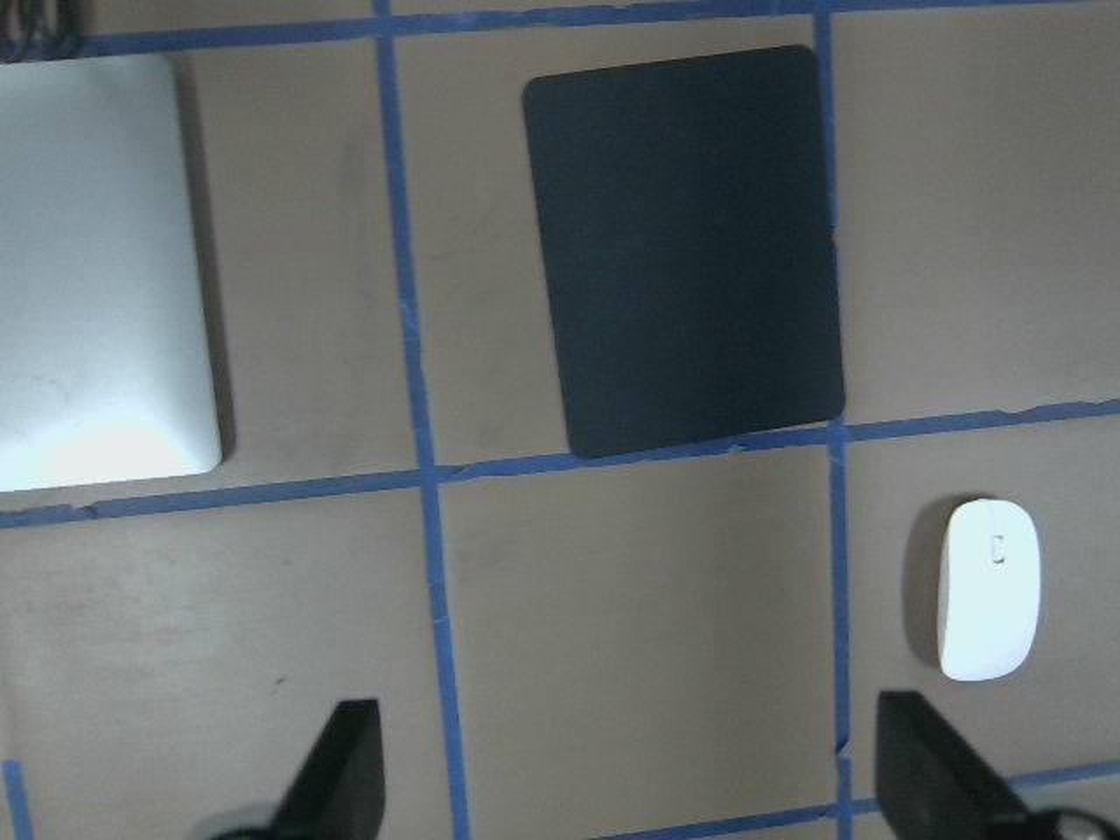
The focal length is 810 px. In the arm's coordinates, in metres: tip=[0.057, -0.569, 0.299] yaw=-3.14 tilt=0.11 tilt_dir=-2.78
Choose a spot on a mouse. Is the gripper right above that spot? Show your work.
Mouse: at (993, 587)
Where the gripper would land: (534, 485)
Offset right in the picture ~ 0.259 m
Offset up in the picture ~ -0.065 m
Picture right, in the arm's axes = (cos(yaw), sin(yaw)) = (cos(-3.14), sin(-3.14)) = (-1.000, -0.002)
Picture up, in the arm's axes = (-sin(yaw), cos(yaw)) = (0.002, -1.000)
Move = offset right * picture right + offset up * picture up = 0.259 * (-1.000, -0.002) + (-0.065) * (0.002, -1.000) = (-0.259, 0.064) m
New position = tip + move = (0.057, -0.569) + (-0.259, 0.064) = (-0.202, -0.505) m
Distance to move = sqrt((-0.259)**2 + 0.064**2) = 0.267 m
Lined up (within 0.02 m)? 0.267 >= 0.02, so no
